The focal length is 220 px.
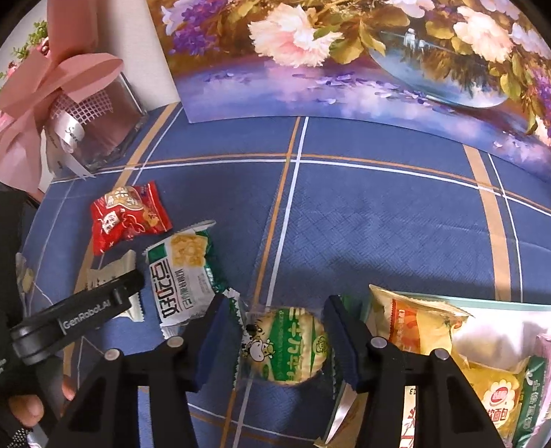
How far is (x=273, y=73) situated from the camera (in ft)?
0.648

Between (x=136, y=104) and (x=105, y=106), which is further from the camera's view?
(x=136, y=104)

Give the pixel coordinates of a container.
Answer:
(525,311)

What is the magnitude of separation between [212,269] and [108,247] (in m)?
0.108

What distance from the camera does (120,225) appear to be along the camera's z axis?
0.167 meters

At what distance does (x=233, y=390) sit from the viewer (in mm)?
122

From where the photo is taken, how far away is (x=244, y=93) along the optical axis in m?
0.224

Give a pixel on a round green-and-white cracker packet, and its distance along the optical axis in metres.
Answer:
(288, 347), 0.113 metres

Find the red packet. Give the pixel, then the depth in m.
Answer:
(128, 216), 0.166 m

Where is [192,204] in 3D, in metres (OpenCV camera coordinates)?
(-0.078, -0.019, 0.202)

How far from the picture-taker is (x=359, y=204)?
0.561 ft

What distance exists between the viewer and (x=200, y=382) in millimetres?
57

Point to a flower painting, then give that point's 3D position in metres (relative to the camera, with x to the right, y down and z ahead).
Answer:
(343, 56), at (0.065, -0.163, 0.164)

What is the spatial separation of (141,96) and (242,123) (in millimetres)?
239

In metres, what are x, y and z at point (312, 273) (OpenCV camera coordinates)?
(0.026, 0.034, 0.153)

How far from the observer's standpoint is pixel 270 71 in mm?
197

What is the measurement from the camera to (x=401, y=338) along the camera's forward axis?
0.081 meters

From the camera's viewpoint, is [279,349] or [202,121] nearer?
[279,349]

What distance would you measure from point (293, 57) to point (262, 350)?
0.819ft

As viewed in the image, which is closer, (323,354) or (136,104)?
(323,354)

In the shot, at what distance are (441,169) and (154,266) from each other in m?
0.270
